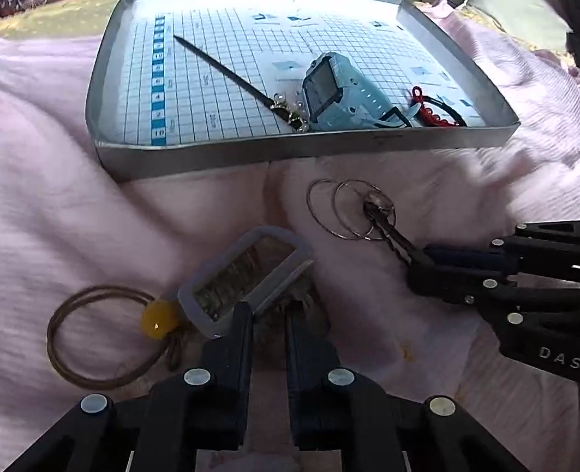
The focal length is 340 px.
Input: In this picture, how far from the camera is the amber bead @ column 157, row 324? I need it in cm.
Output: 12.9
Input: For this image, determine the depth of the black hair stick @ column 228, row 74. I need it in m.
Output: 0.240
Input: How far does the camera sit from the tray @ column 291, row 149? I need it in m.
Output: 0.196
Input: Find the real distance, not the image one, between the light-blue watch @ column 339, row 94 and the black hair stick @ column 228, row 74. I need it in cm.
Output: 10.9
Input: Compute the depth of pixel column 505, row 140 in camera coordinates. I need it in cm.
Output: 25.2
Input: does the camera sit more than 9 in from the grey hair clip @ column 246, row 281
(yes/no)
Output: no
